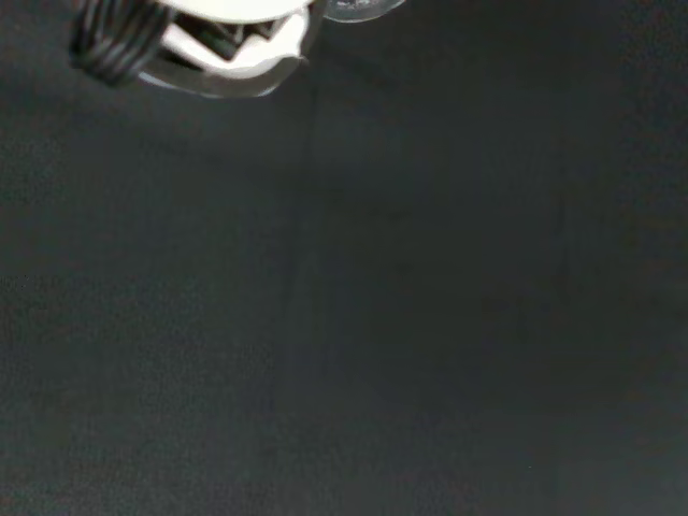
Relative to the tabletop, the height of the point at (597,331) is 0.0 centimeters.
